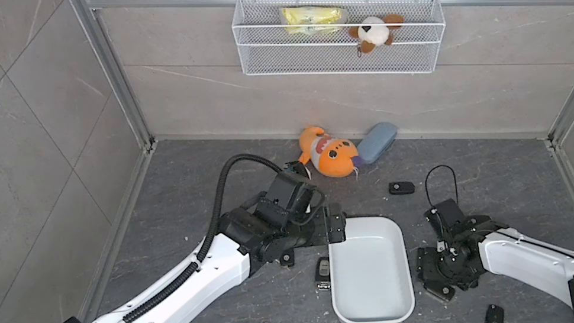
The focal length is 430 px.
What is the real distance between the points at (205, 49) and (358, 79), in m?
0.39
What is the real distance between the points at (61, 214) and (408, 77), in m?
0.85
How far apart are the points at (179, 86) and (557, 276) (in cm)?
97.1
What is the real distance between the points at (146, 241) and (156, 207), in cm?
9.8
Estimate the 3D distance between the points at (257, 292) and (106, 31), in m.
0.70
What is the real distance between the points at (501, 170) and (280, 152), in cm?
60.3
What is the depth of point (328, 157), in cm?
107.4
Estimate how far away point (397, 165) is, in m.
1.17
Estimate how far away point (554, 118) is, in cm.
123.2
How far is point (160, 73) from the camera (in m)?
1.11
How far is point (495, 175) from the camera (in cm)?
115.4
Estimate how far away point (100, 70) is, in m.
1.05
